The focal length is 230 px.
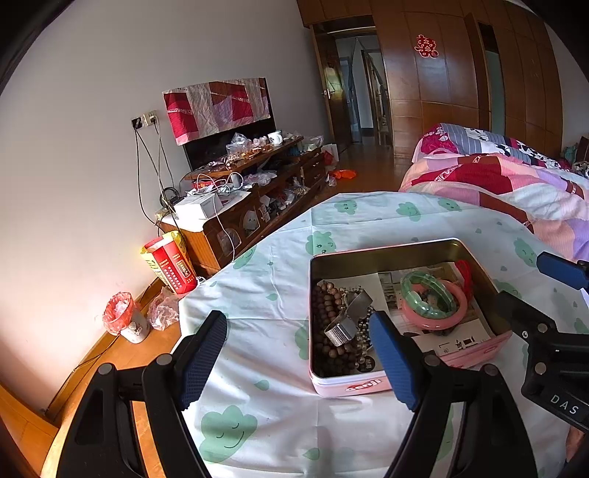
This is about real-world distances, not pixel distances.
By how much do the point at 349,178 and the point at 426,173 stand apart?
60.95 inches

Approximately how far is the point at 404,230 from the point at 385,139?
159.27 inches

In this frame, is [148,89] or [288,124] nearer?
[148,89]

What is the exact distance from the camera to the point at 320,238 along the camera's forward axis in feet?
1.184

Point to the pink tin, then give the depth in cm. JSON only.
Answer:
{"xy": [350, 386], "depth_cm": 15.4}

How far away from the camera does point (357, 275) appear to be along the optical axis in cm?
28.8

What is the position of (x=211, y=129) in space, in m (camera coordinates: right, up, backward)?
(-0.540, 0.786, -1.217)

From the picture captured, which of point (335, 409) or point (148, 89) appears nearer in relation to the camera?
point (335, 409)

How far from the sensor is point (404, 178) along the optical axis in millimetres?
975

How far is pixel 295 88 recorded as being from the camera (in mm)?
2037

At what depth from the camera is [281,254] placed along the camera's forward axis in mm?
343

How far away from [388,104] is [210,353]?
327.1cm

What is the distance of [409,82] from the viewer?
1.939 meters

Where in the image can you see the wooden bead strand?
(326, 324)

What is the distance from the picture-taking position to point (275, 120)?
1892 mm

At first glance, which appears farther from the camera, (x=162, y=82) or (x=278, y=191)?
(x=278, y=191)

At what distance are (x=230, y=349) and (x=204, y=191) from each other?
3.928 ft

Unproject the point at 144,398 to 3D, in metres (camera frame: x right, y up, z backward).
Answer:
(-0.048, -0.046, -0.048)

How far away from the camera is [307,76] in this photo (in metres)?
2.183
